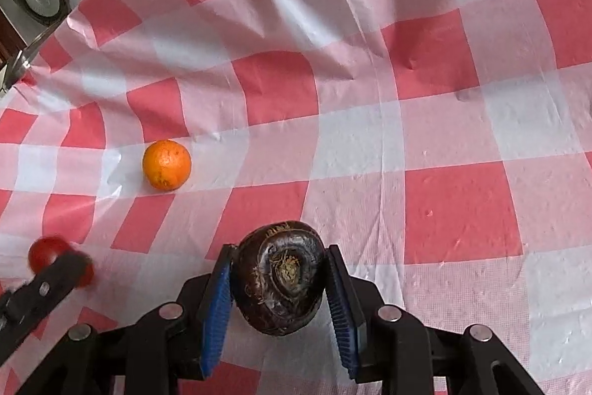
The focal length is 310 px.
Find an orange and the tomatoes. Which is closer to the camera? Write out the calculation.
Orange: pixel (167, 165), depth ≈ 22.0 cm
Tomatoes: pixel (45, 251), depth ≈ 15.0 cm
Depths: 15.0 < 22.0
Closer: tomatoes
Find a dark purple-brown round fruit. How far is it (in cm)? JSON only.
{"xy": [280, 276], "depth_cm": 10.3}
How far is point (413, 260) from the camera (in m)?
0.124
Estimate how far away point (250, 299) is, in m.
0.099
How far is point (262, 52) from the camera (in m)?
0.198
